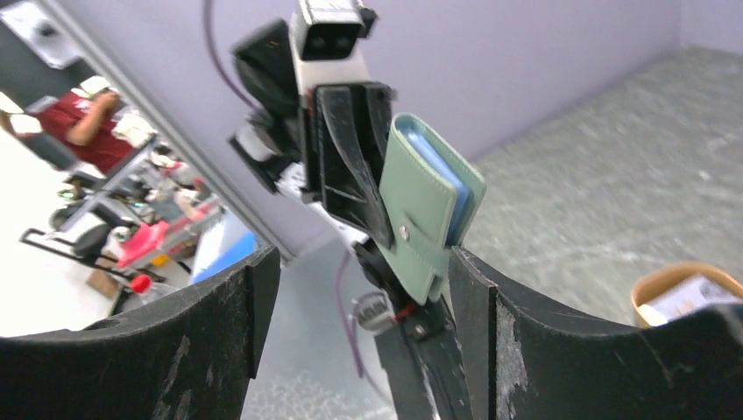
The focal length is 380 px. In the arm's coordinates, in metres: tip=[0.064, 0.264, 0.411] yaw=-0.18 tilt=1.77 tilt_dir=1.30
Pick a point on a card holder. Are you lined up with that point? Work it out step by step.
Card holder: pixel (419, 194)
Spot straight below the gripper: below the picture
Offset right in the picture ≈ 0.017 m
Offset up in the picture ≈ 0.068 m
Picture right, in the arm's axes = (cos(yaw), sin(yaw)) = (cos(-0.18), sin(-0.18)) = (0.984, -0.179)
Picture up, in the arm's axes = (-sin(yaw), cos(yaw)) = (0.179, 0.984)
Move = offset right × picture right + offset up × picture up = 0.017 × (0.984, -0.179) + 0.068 × (0.179, 0.984) = (0.029, 0.064) m
Goal = tip + move = (0.064, 0.264) + (0.029, 0.064) = (0.093, 0.328) m
Distance to move = √(0.029² + 0.064²) = 0.070 m
Lined up (within 0.02 m)? 0.070 ≥ 0.02, so no
